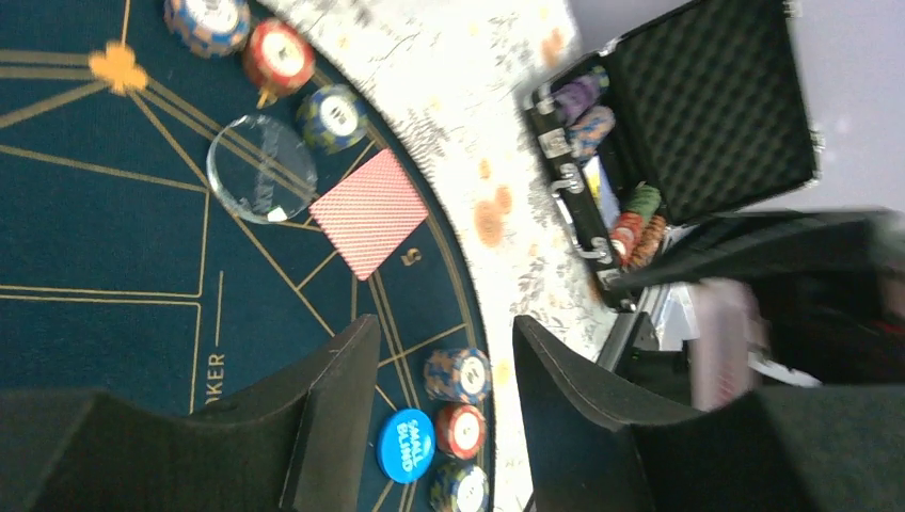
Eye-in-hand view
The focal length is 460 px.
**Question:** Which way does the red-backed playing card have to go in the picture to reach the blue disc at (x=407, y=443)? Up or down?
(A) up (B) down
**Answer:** B

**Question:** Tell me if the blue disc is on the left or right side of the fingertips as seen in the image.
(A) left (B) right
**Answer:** A

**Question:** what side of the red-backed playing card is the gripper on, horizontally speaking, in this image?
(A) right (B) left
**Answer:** A

